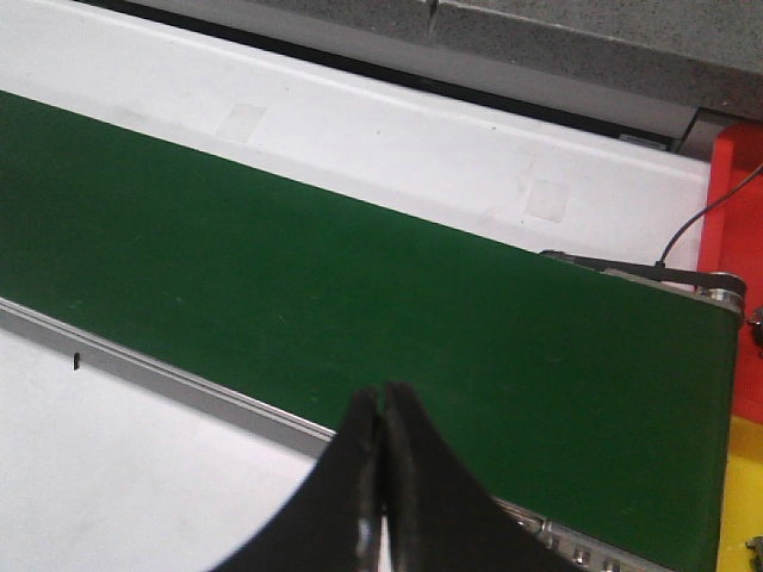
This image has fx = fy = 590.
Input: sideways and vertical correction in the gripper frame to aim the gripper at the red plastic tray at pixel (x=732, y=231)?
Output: Right 26.3 centimetres and down 5.7 centimetres
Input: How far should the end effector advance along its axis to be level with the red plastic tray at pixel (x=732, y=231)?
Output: About 33.4 centimetres
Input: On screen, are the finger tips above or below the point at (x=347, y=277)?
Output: Below
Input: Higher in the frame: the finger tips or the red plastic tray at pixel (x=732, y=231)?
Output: The red plastic tray at pixel (x=732, y=231)
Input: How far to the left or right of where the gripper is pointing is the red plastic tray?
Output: Right 26.3 centimetres
